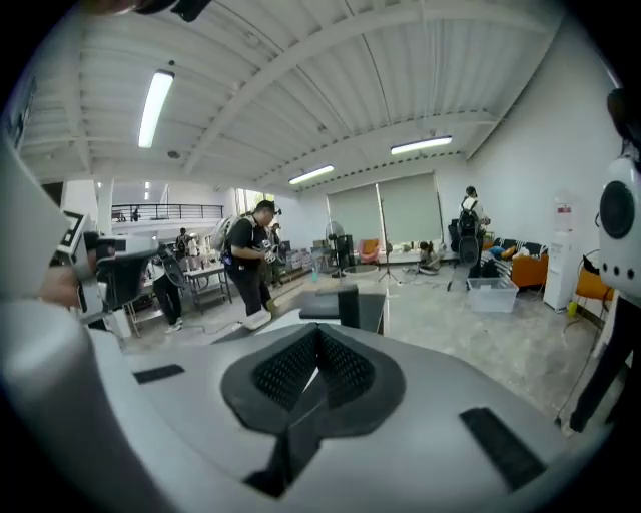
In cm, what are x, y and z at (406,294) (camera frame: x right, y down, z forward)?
(138.1, 68.8, 216.9)

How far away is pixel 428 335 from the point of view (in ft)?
3.947

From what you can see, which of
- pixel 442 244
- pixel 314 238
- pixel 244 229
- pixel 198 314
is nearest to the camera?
pixel 244 229

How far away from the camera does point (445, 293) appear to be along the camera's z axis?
1.896 metres

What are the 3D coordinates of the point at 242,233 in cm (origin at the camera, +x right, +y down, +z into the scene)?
(-72.1, -16.1, 132.1)

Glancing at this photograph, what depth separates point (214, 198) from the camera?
7274mm

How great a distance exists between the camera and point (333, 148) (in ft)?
8.642

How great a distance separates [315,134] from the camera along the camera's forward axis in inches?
88.83

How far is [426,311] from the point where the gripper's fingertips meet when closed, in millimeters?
2140

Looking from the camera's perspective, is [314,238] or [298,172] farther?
[314,238]

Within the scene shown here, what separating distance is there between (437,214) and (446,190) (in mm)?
692

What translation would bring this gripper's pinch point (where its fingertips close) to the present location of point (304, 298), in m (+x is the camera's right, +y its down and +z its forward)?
(-0.074, 0.206, 0.698)

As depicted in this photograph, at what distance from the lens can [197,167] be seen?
2.405m

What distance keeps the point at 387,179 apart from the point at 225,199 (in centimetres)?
842.4

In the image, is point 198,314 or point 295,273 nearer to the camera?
point 198,314

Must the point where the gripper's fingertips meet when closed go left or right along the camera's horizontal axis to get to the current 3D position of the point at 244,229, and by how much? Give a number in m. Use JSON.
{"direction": "left", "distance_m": 0.704}

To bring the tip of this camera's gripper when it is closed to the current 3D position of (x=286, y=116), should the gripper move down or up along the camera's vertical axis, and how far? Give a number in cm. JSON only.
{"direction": "up", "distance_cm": 200.6}

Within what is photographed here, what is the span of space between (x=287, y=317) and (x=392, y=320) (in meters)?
1.495

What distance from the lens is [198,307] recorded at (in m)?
2.486

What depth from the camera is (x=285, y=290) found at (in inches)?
127.21

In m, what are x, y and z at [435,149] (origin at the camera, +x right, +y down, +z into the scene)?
(2.784, -2.444, 2.690)

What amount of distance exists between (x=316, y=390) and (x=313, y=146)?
3340 millimetres

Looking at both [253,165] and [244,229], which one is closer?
[244,229]

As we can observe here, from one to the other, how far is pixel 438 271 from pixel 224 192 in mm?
10291

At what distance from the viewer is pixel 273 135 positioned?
211.9 cm

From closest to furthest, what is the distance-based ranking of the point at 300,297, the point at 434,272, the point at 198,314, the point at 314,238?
the point at 300,297 → the point at 198,314 → the point at 434,272 → the point at 314,238

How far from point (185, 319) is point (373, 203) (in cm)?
526.4
